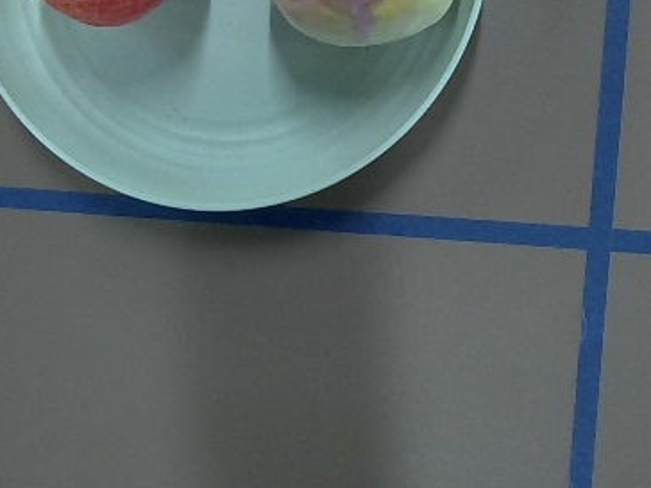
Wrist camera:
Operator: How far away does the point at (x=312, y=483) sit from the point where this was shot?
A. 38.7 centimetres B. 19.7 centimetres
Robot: A.
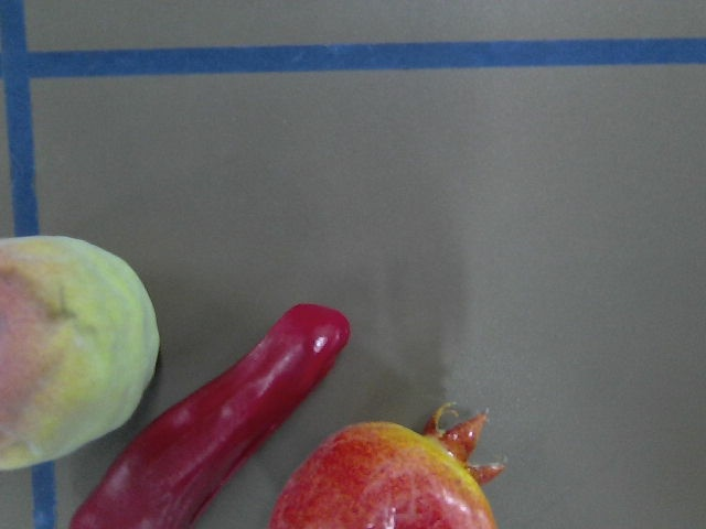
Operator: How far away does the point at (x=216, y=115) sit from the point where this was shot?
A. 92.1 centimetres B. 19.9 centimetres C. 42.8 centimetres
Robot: B.
